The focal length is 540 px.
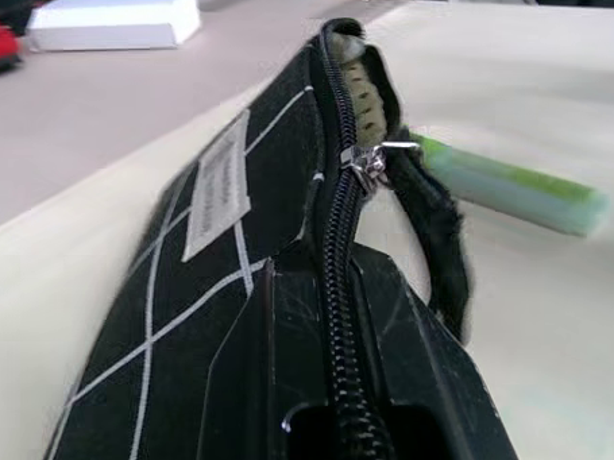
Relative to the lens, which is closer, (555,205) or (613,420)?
(613,420)

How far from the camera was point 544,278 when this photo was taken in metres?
0.209

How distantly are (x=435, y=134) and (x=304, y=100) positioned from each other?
194 mm

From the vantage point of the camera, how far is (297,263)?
82mm

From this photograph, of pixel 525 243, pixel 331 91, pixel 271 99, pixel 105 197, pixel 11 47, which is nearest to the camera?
pixel 331 91

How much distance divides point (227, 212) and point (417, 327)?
0.098 m

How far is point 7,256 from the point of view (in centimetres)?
24.0

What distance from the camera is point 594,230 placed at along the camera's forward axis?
234 mm

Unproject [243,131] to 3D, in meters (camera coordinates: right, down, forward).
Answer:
(-0.022, -0.034, 0.184)

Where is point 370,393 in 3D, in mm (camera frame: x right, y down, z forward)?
(7, 19, 63)

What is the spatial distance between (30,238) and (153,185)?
0.069m

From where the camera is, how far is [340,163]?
0.109 meters

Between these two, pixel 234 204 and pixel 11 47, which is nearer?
pixel 234 204

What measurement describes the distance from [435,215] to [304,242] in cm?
3.2

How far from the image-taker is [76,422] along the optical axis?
0.487ft

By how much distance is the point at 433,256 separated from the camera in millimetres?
114

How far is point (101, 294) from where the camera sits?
0.700 feet

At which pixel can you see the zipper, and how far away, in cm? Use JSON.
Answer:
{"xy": [346, 200], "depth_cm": 9.8}
